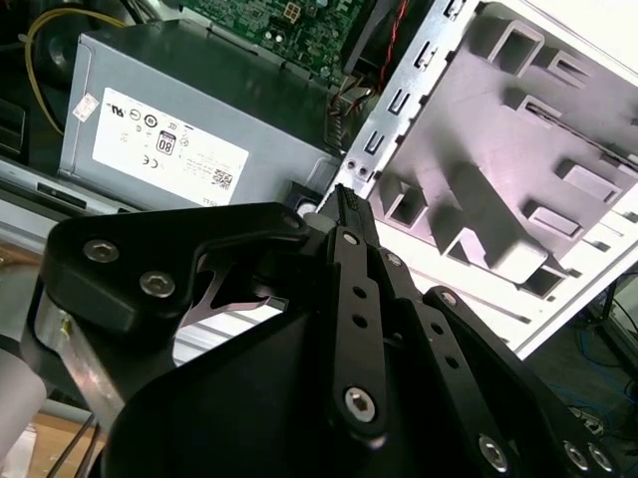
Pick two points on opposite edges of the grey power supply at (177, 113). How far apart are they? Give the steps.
Real size ≈ 16.3 cm
Edge pixels: (67, 122), (325, 103)
Size in the image = √((325 - 67)² + (122 - 103)²) = 259 px
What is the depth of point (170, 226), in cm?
9.3
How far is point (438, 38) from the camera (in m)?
0.16
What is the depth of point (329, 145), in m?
0.22
